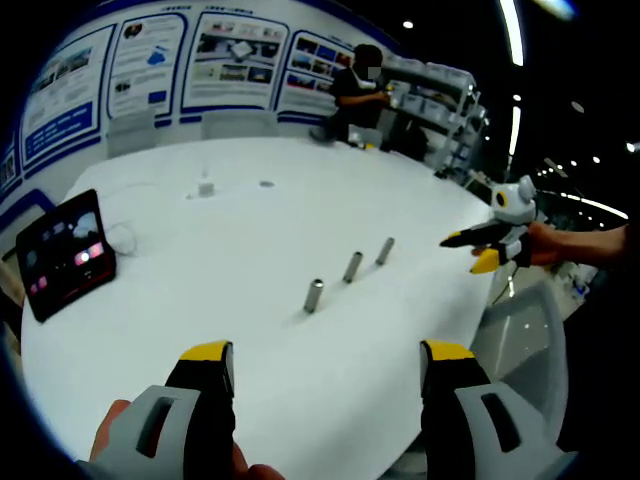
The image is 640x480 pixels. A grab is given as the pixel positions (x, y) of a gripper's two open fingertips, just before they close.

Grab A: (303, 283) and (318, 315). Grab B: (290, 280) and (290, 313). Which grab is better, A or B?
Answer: A

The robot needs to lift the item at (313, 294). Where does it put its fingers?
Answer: [[292, 287], [333, 308]]

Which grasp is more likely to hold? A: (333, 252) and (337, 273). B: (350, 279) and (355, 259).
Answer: B

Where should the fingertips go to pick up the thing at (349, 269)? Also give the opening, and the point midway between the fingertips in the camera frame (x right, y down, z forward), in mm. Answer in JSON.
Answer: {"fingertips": [[341, 267], [362, 270]], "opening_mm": 34, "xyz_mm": [45, 38, 326]}

